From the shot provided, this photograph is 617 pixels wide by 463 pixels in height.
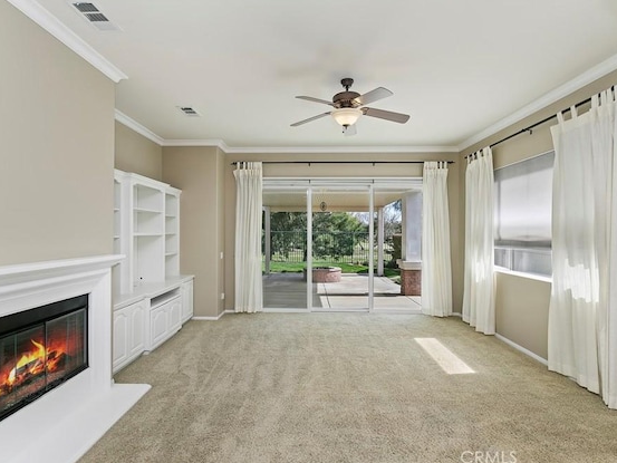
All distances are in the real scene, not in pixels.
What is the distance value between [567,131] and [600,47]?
75 centimetres

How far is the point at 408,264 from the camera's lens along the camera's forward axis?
6515mm

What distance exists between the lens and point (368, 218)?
20.0ft

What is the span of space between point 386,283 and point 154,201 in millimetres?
4105

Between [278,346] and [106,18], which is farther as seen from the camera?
[278,346]

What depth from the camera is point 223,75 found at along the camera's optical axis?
3080mm

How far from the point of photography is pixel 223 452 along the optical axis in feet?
7.11

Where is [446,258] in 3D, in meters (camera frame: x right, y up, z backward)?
(2.26, -0.44, -5.76)

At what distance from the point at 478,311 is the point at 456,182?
219 cm

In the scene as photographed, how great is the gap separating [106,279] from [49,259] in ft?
1.96

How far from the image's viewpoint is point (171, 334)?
446cm

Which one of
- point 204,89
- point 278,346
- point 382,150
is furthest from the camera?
point 382,150

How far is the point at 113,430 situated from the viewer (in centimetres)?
236

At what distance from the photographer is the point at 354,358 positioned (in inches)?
150

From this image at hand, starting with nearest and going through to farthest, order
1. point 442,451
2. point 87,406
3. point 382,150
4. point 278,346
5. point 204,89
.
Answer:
point 442,451 < point 87,406 < point 204,89 < point 278,346 < point 382,150

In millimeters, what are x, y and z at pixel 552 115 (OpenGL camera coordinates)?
(2488, 1184, -3617)

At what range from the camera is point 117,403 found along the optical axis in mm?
2680

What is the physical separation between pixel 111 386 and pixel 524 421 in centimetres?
328

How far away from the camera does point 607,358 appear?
279 cm

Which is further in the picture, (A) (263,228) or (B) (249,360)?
(A) (263,228)

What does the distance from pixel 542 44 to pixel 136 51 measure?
3.08m

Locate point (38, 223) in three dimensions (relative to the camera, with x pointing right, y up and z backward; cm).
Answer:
(-174, 5, -219)

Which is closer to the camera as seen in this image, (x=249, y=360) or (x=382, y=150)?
(x=249, y=360)
